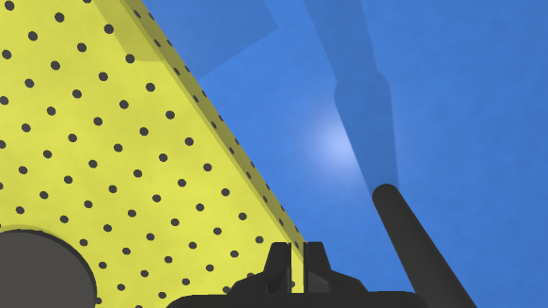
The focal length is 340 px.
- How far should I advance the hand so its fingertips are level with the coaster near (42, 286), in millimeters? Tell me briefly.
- 65 mm.
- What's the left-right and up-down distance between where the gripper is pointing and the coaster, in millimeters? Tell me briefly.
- Move 167 mm left and 54 mm down.
